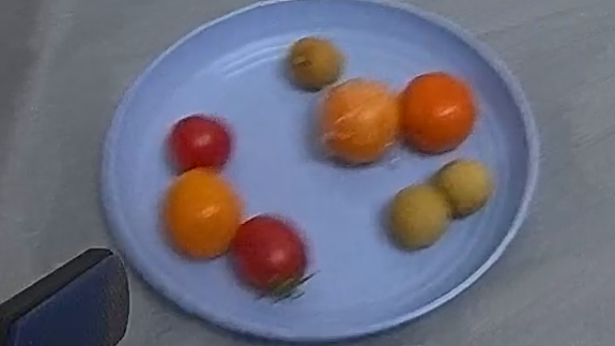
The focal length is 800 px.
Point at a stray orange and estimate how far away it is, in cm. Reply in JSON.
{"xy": [358, 110], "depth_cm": 35.8}
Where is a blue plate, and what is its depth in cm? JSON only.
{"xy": [364, 285], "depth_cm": 32.5}
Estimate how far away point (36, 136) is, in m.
0.386
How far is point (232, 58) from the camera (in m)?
0.407
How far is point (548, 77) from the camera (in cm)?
41.6
